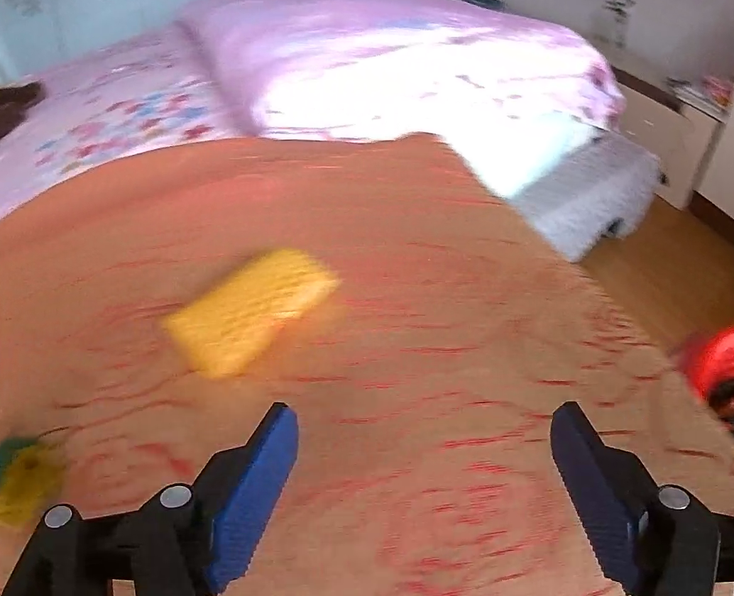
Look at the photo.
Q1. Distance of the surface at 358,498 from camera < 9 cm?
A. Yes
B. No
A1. B

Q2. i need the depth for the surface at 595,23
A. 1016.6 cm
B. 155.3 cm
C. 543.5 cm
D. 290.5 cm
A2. B

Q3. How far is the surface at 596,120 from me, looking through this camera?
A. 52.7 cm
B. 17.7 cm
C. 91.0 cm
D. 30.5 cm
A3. C

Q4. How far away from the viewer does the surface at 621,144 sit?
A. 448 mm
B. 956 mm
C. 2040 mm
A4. B

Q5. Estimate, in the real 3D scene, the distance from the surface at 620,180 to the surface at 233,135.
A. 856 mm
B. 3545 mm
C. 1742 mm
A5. A

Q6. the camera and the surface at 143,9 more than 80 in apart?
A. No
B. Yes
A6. B

